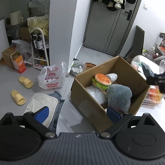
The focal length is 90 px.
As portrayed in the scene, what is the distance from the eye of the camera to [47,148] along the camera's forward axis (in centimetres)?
4.3

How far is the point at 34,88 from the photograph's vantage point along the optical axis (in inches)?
41.52

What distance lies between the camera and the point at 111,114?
0.123 meters

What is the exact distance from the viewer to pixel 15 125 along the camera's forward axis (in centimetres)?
5.8

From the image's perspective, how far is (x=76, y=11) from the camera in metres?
0.676

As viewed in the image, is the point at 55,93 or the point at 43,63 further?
the point at 43,63

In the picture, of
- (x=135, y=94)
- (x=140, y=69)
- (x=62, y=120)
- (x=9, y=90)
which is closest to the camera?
(x=62, y=120)

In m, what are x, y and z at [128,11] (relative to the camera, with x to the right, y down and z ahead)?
(0.805, -1.216, 1.124)

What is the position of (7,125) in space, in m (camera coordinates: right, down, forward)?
(-0.062, 0.036, 0.054)

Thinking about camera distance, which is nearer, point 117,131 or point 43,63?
point 117,131

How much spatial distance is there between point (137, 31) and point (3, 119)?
1795 mm

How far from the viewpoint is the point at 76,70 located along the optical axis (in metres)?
1.244

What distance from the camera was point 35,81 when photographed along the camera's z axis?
1.117 m

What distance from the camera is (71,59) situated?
119.0cm

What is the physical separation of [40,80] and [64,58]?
379mm

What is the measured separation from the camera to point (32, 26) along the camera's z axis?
0.775m

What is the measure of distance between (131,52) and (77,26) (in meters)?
1.188

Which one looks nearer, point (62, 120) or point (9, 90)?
point (62, 120)

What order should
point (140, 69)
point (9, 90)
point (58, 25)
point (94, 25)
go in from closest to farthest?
point (140, 69)
point (58, 25)
point (9, 90)
point (94, 25)

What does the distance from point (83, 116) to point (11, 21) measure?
186.4 cm

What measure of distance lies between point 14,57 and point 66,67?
28.78 inches

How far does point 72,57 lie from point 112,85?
1.070m

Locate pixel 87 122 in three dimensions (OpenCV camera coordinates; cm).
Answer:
(1.6, 11.1, 24.8)
